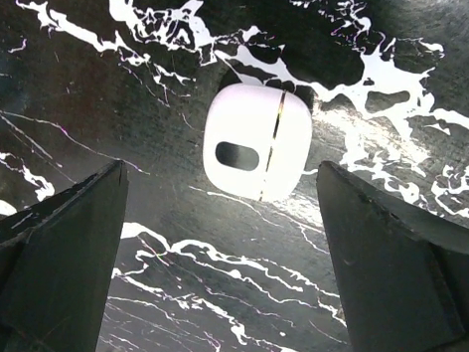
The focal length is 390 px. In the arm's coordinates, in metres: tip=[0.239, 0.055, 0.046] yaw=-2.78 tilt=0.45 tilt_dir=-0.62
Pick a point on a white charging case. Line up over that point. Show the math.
White charging case: pixel (256, 141)
Spot straight below the gripper: (230, 149)
Offset right in the image ≈ 0.012 m
Offset up in the image ≈ 0.005 m
Image right, in the arm's axes = (cos(yaw), sin(yaw)) = (cos(-2.78), sin(-2.78)) = (-0.935, -0.354)
Image up, in the arm's axes = (-sin(yaw), cos(yaw)) = (0.354, -0.935)
Move = offset right × image right + offset up × image up = 0.012 × (-0.935, -0.354) + 0.005 × (0.354, -0.935) = (-0.009, -0.009) m
Target = tip + move = (0.239, 0.055) + (-0.009, -0.009) = (0.230, 0.046) m
Distance to move = √((-0.009)² + (-0.009)²) = 0.013 m
Already lined up (within 0.02 m)? 0.013 < 0.02, so yes
